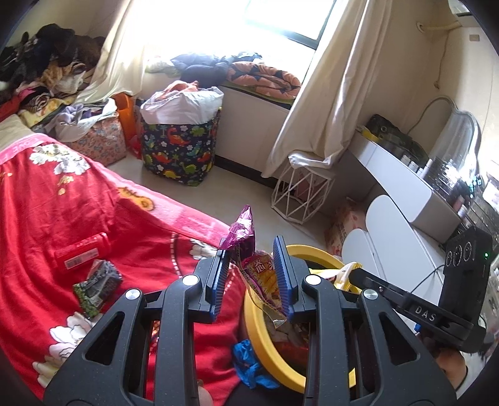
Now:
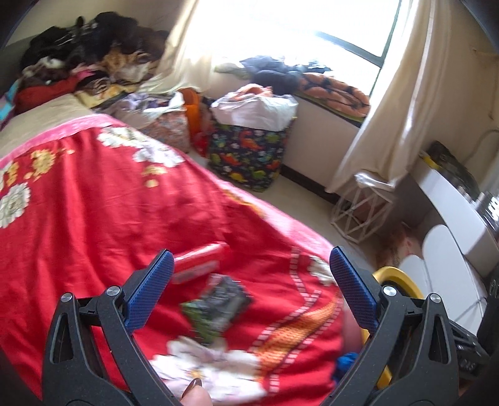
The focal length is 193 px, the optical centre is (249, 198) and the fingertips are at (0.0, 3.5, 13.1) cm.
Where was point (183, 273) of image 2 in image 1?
[71, 260]
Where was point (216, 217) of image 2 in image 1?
[104, 212]
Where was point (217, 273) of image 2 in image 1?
[98, 259]
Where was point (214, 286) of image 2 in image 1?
[96, 269]
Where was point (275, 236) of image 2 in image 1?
[154, 224]
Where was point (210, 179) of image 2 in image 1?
[109, 179]
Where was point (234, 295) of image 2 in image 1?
[104, 276]
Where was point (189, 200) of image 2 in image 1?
[86, 201]
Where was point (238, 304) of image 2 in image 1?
[105, 283]
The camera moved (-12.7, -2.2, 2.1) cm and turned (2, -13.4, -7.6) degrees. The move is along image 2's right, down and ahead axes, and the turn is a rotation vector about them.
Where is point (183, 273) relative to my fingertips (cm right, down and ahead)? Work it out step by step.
Same point in image 1: (71, 260)
Lens distortion: too large to triangulate
Estimated depth ≈ 18.6 cm
Right of the camera ≈ -7.0 cm
Down from the camera ≈ 7.9 cm
Offset = (right, down, depth) - fingertips = (-7.0, 7.9, 18.6) - (0.0, 3.5, 13.1) = (-7.0, 4.4, 5.5) cm
Would closing now pinch that exact spot? no
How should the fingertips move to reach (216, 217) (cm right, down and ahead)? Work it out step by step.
Same point in image 1: (104, 212)
Lens distortion: too large to triangulate
Estimated depth ≈ 27.2 cm
Right of the camera = (x - centre x) × depth / focal length = (216 - 249) × 27.2 / 193 = -4.7 cm
Down from the camera = (y - centre y) × depth / focal length = (217 - 198) × 27.2 / 193 = 2.7 cm
Offset = (right, down, depth) - fingertips = (-4.7, 2.7, 27.2) - (0.0, 3.5, 13.1) = (-4.7, -0.8, 14.1) cm
Would closing now pinch that exact spot? no
